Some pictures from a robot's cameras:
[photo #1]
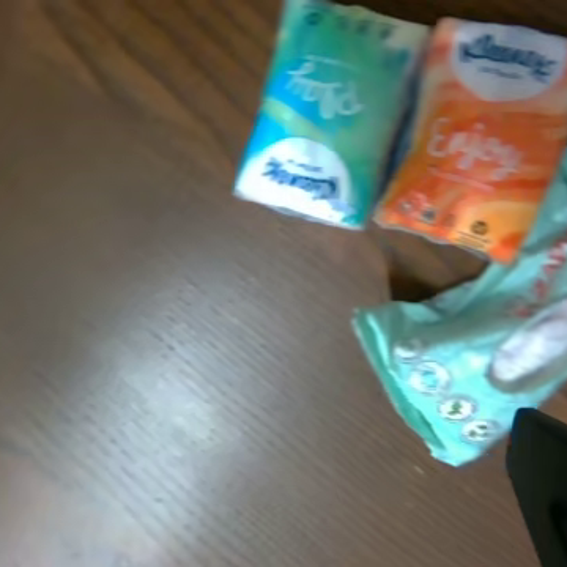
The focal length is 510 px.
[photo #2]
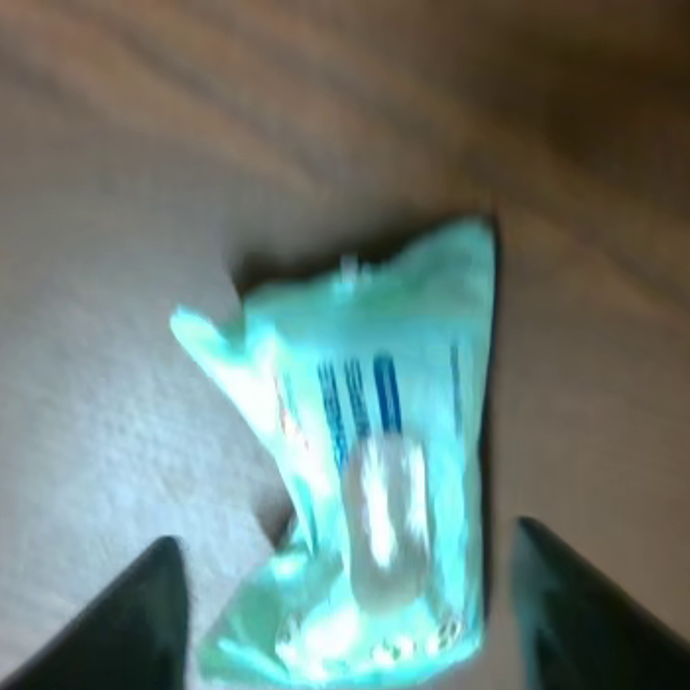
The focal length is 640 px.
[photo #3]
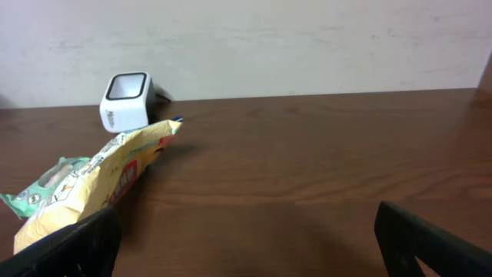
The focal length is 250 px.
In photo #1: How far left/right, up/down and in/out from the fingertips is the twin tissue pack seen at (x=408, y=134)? Looks like 6.1 cm to the right, 4.4 cm up and 11.0 cm forward.
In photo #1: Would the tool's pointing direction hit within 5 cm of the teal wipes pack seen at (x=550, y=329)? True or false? False
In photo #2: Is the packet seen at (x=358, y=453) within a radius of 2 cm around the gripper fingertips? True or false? False
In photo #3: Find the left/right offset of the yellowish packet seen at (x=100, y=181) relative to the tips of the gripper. 14.8 cm to the left to line up with the yellowish packet seen at (x=100, y=181).
